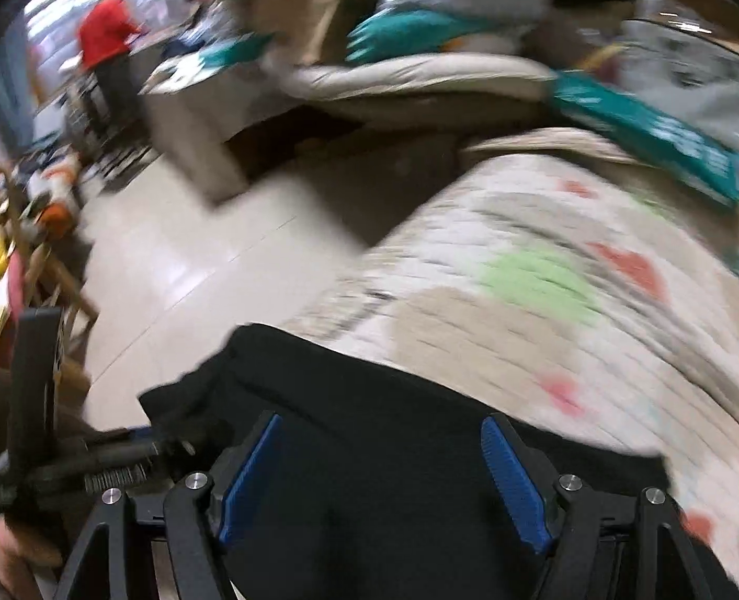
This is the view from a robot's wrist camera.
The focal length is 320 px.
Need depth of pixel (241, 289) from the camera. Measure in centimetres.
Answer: 74.6 cm
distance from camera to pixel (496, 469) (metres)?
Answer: 0.091 m
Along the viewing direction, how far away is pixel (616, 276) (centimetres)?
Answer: 21.2 cm
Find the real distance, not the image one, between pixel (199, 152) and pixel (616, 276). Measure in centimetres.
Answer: 111.2 cm
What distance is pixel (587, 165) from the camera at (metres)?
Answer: 0.338 m
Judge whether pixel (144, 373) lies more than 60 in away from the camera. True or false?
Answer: false
